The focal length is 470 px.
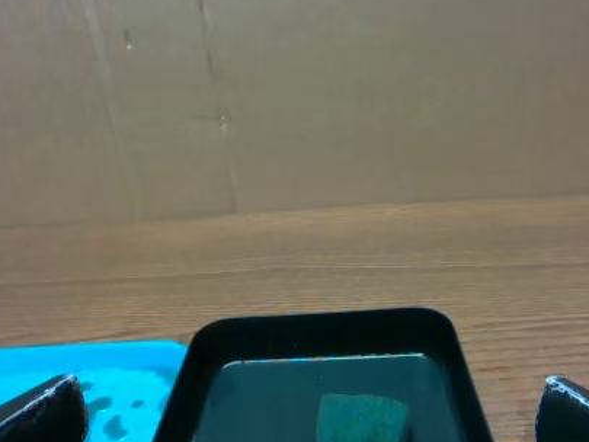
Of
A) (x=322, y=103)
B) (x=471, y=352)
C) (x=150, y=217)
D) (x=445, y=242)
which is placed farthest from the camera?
(x=150, y=217)

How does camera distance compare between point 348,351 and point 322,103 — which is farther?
point 322,103

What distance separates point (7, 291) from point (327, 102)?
1.406 ft

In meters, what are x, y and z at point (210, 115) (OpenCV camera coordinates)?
(-0.107, -0.135, 0.609)

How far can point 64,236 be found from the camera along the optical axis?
25.76 inches

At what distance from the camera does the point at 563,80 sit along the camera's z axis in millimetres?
548

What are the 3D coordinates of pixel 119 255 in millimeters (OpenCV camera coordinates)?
(-213, 42, 582)

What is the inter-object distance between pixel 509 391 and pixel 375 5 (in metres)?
0.428

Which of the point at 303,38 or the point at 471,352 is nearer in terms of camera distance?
the point at 471,352

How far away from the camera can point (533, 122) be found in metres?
0.571

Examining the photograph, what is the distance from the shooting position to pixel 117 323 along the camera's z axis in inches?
17.77

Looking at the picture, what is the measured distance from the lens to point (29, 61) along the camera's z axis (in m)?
0.604

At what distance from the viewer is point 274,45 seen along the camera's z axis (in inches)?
22.28

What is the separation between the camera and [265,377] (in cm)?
35.3

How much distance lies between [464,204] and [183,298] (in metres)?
0.369

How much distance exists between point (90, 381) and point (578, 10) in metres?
0.617

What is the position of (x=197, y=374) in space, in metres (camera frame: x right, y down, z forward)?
(-0.070, 0.111, 0.340)

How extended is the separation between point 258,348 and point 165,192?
359 mm

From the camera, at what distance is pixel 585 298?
399mm

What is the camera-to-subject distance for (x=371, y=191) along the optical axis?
629mm

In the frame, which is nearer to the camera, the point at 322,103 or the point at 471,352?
the point at 471,352

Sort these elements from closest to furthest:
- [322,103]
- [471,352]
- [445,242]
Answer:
1. [471,352]
2. [445,242]
3. [322,103]

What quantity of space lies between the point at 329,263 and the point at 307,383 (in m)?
0.182
